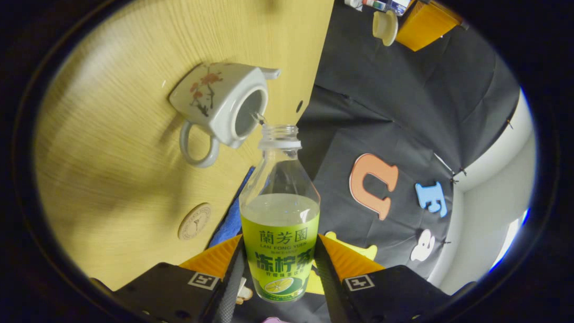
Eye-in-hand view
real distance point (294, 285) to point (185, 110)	17.9 cm
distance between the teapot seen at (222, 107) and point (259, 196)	6.8 cm
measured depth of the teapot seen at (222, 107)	9.0 cm
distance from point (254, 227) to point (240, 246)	3.2 cm
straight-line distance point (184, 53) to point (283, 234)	17.1 cm
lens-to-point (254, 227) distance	10.1 cm
